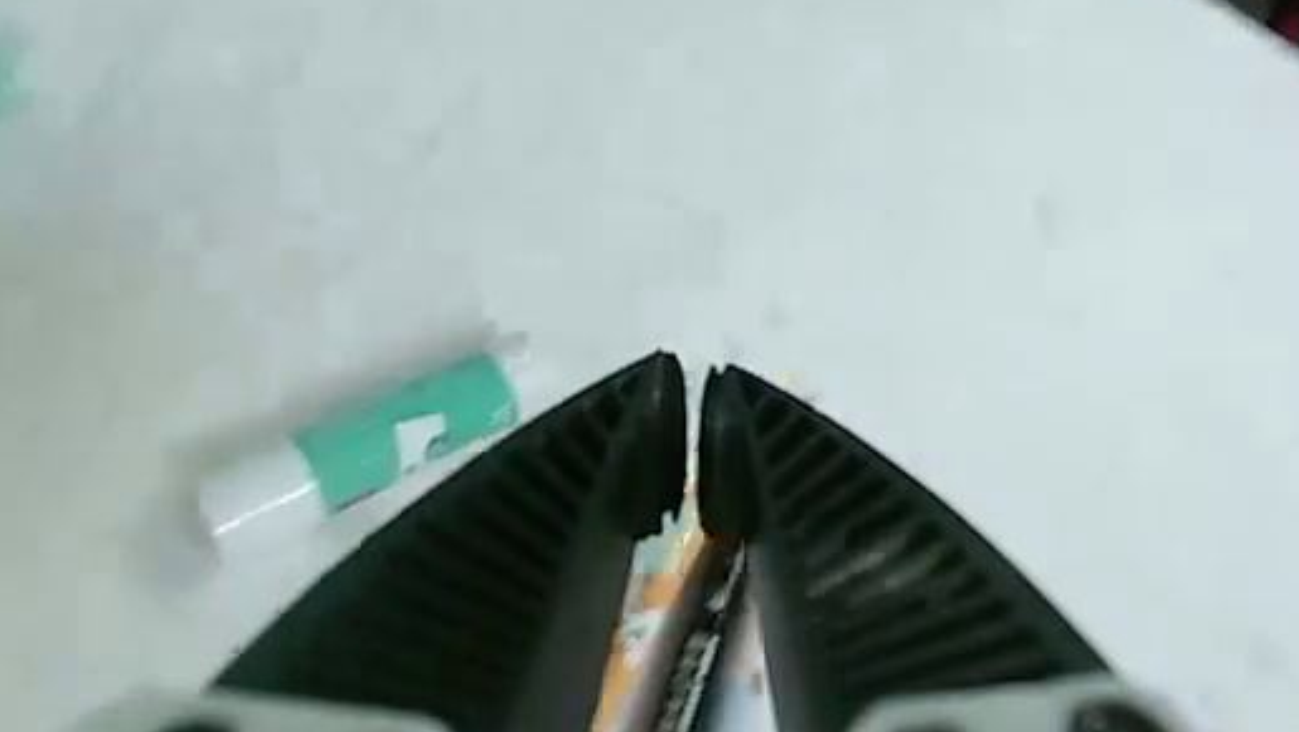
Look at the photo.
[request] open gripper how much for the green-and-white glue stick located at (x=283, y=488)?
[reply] approximately 0.7 in
